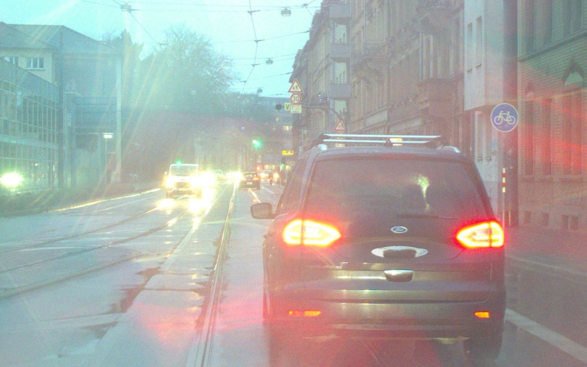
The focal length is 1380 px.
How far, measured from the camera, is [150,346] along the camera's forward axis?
965 centimetres

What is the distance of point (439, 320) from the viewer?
9.58 m

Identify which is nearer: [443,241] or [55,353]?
[443,241]

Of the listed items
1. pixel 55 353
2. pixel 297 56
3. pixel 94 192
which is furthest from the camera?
pixel 297 56

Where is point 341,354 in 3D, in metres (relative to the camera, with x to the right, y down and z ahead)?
(0.34, 1.19, 9.66)

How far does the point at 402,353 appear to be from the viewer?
9.61 m

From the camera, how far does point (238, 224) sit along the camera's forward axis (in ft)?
31.7

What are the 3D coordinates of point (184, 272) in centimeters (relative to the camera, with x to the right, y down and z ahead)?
(-75, 61, 952)

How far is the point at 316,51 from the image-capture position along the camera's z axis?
71539mm

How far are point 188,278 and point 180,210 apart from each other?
480mm

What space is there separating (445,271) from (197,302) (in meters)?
1.75

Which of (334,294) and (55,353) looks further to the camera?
(55,353)

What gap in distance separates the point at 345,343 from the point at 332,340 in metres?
0.14

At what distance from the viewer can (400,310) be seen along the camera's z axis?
9.55 metres

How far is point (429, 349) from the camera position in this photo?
31.2 feet

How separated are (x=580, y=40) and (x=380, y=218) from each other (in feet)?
77.3

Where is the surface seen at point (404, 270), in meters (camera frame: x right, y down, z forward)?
(0.78, 0.60, 9.59)

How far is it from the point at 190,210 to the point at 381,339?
161 centimetres

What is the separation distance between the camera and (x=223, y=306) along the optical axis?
9.60 m

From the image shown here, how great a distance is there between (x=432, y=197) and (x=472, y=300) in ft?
2.54

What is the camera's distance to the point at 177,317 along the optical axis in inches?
377

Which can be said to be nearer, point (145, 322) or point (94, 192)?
point (145, 322)

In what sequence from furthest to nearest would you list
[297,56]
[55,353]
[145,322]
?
[297,56] → [55,353] → [145,322]
